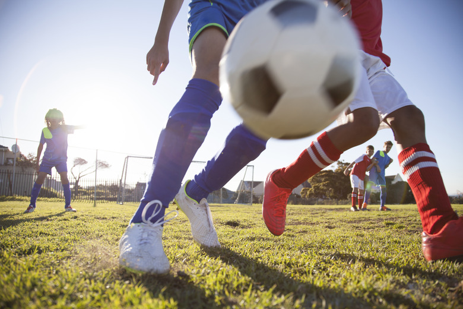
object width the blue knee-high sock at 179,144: 89 millimetres.
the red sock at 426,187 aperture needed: 76 millimetres.
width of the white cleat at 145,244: 86 millimetres.
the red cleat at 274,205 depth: 921 millimetres.
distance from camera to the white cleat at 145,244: 608 millimetres.
